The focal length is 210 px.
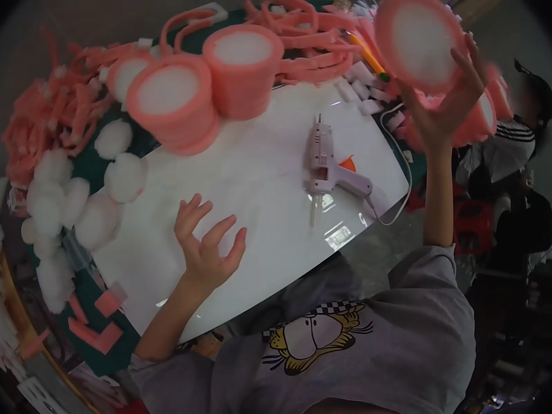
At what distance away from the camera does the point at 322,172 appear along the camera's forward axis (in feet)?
1.090

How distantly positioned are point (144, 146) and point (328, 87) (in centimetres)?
35.7

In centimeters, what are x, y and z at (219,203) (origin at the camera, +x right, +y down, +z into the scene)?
(-8.7, -0.5, 31.9)

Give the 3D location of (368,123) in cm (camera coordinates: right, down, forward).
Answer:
(18.9, -16.9, 37.8)

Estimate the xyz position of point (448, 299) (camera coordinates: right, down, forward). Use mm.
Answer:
(215, 114, 180)

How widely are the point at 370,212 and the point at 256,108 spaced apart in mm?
267

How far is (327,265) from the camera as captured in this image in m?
0.474

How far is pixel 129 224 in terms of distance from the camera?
0.917ft

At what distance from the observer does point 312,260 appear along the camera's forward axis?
336 millimetres

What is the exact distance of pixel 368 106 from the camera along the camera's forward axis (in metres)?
0.375

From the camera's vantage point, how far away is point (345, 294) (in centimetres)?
43.5

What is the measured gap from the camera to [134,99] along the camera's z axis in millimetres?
183

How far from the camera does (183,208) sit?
21.6 centimetres

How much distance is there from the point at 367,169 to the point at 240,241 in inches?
10.58

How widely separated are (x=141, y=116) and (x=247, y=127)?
7.13 inches

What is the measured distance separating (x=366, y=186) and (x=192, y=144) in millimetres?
283

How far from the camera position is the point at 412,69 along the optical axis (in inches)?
4.89

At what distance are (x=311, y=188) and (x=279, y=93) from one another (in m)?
0.184
